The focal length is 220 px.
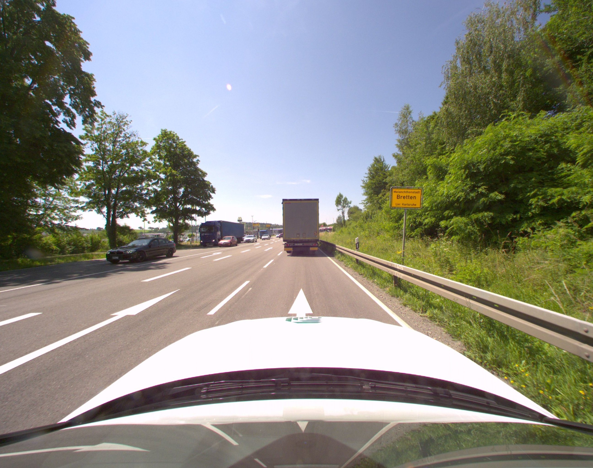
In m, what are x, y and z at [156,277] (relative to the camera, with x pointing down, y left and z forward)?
(1.64, 5.39, 8.31)

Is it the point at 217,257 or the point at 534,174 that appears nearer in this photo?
the point at 534,174

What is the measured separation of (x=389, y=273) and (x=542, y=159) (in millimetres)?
7375

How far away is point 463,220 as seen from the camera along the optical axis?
7.84m

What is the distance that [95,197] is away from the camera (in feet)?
93.1

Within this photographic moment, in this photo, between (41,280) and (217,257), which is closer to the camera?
(41,280)

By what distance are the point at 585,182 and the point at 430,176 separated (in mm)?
5426

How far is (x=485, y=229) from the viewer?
833cm

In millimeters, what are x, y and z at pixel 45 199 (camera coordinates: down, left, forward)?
(-3129, 24192, 21050)

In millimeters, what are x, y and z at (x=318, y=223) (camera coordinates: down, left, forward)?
(-656, -1240, 15404)

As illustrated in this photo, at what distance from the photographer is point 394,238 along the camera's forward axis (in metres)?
16.6

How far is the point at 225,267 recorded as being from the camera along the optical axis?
1072 centimetres

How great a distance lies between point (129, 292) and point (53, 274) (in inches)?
274

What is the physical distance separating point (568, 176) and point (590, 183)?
456mm

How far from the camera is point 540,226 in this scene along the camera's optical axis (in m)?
6.60

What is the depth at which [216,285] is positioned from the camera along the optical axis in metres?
6.78

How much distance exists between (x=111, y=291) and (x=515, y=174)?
514 inches

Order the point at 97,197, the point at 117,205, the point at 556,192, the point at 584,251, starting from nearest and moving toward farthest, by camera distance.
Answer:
the point at 584,251 → the point at 556,192 → the point at 97,197 → the point at 117,205

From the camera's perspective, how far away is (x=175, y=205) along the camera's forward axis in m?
35.4

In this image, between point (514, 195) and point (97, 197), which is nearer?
point (514, 195)

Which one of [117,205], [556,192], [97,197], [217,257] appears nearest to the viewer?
[556,192]

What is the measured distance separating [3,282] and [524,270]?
54.3ft

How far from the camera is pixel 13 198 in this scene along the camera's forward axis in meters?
14.1
